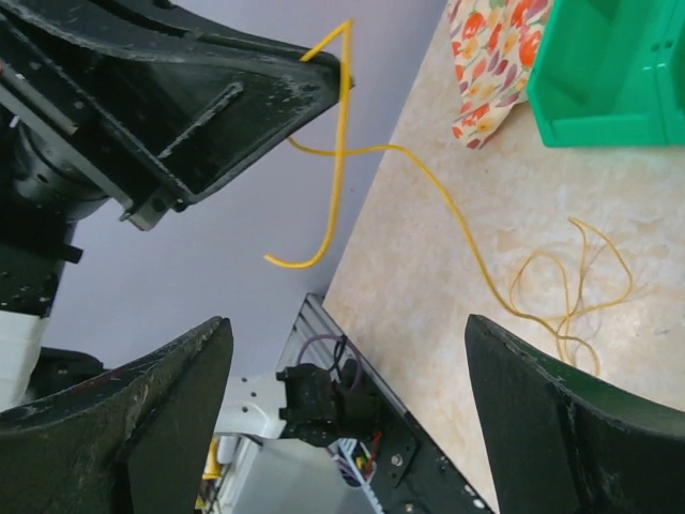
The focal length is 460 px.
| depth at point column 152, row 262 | 29.3 in |
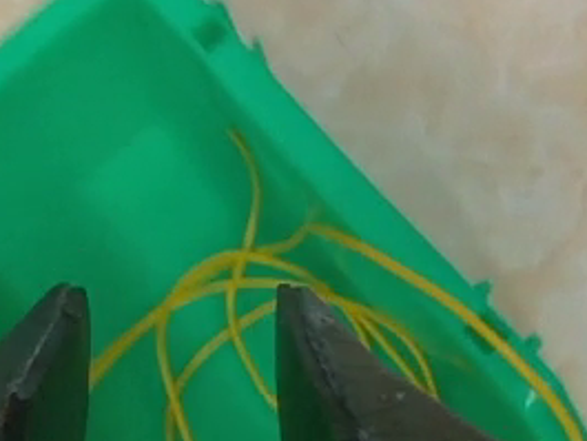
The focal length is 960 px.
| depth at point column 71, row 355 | 4.8 in |
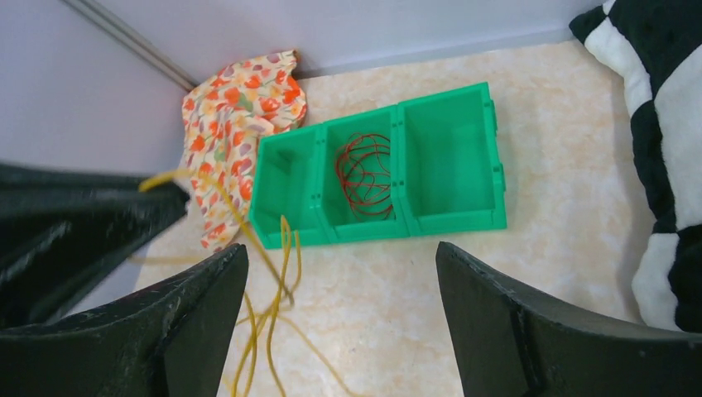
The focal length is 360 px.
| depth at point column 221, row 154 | 28.7 in |
